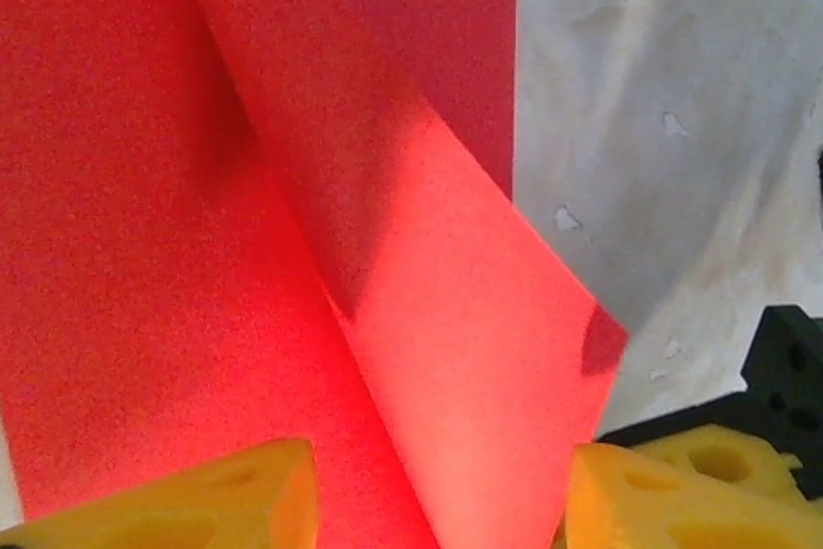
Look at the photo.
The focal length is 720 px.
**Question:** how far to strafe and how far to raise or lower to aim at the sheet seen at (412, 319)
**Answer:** 0.4 cm to the left; 1.1 cm up

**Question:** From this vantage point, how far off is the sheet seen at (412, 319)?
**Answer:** 10.6 cm

